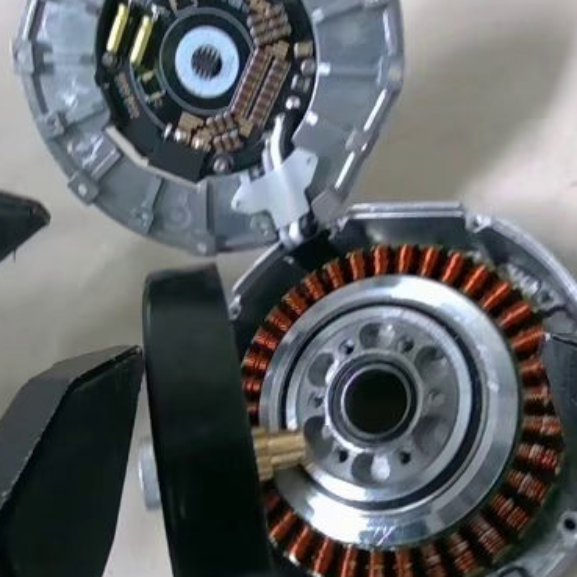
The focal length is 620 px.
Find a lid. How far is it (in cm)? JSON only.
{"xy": [210, 66], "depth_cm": 15.8}
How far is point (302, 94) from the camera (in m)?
0.157
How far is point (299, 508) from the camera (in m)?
0.148
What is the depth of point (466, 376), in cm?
13.7
